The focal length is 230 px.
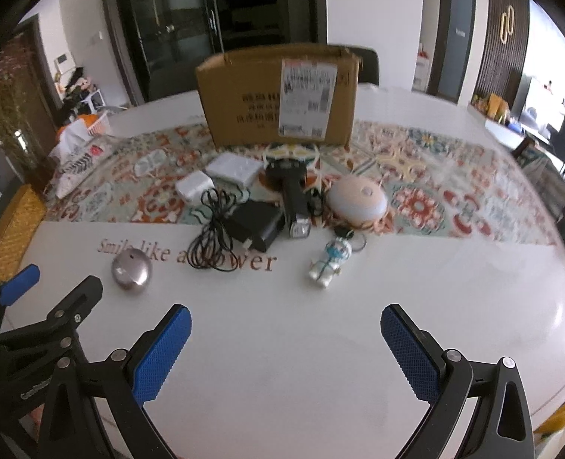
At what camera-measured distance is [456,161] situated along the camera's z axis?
33.9cm

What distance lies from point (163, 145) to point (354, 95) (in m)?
0.391

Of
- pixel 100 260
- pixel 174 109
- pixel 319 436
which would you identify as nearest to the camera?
pixel 319 436

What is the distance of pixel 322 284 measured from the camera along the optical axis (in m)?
0.219

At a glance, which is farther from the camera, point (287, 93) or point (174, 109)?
point (174, 109)

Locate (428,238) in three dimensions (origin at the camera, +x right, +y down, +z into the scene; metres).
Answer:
(0.180, 0.010, 0.242)

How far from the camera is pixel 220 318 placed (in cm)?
20.6

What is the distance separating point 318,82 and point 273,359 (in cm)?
33.1

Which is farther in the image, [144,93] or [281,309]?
[144,93]

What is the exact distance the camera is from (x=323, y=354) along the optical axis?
17.9 centimetres

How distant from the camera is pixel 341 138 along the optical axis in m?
0.336

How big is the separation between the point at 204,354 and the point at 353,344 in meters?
0.139

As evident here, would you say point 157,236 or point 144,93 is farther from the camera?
point 144,93

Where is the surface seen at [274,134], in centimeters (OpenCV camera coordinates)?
(-1.3, -15.1, 34.4)

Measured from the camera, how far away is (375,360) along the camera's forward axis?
0.558 ft

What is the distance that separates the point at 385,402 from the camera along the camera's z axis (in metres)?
0.144

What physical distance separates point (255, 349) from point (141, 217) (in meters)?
0.251

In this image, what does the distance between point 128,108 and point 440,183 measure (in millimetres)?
2210

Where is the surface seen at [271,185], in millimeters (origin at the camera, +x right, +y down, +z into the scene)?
(-15, -60, 306)

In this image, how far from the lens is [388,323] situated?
0.098m

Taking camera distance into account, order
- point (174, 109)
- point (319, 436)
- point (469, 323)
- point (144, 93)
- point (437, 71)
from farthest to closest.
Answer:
point (437, 71), point (144, 93), point (174, 109), point (469, 323), point (319, 436)

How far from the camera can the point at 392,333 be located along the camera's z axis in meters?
0.093

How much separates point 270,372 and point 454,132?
0.627 m
